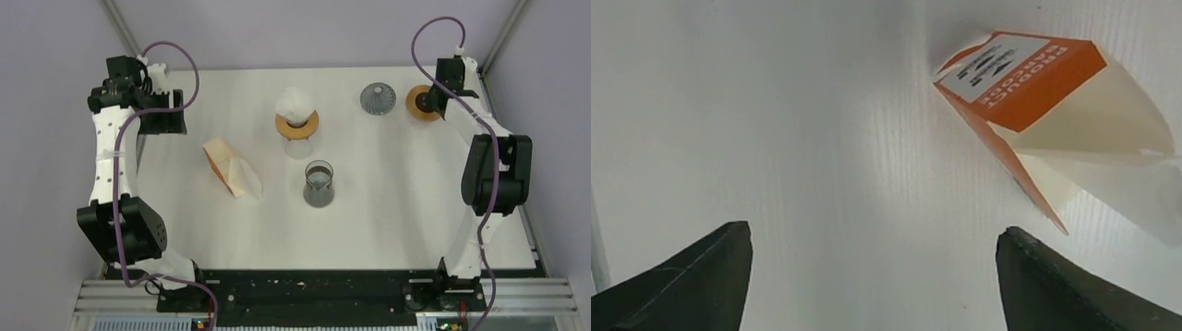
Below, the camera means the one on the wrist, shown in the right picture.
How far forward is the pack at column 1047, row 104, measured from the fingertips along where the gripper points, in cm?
7.3 centimetres
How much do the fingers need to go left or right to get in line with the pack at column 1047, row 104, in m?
0.068 metres to the right
